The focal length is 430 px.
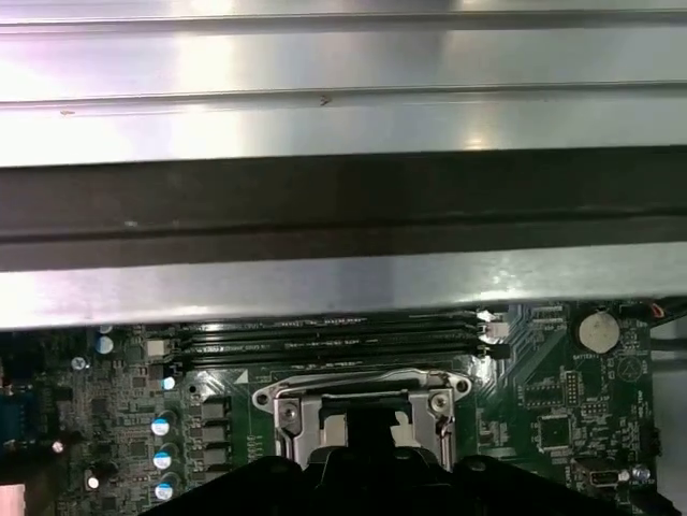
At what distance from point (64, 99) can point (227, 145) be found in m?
0.087

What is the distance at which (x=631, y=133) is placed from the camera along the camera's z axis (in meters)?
0.227

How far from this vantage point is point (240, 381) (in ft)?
0.646

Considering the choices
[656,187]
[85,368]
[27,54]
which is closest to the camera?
[656,187]

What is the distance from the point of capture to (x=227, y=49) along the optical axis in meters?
0.221

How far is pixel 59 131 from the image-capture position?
0.216 meters

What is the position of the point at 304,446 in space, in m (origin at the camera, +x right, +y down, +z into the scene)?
(-0.017, 0.083, 0.192)

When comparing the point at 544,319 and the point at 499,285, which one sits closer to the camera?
the point at 499,285

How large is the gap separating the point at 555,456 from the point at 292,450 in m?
0.127

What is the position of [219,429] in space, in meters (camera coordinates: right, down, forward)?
(-0.055, 0.075, 0.191)

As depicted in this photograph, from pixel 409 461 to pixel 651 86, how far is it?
24.3 cm

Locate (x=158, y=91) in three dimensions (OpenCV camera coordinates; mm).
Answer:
(-95, -88, 219)

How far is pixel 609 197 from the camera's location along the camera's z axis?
51mm

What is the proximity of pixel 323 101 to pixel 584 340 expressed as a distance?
175mm

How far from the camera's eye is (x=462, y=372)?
0.202m

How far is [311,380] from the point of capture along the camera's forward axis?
0.647 feet

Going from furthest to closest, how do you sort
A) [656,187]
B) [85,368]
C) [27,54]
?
[27,54] > [85,368] > [656,187]

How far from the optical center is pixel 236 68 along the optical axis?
22.1 cm

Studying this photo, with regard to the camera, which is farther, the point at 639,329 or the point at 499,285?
the point at 639,329

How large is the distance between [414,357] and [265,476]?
0.117 metres

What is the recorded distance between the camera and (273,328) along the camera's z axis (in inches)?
7.72

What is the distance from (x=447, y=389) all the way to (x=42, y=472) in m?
0.177

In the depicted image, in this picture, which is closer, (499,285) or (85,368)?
(499,285)
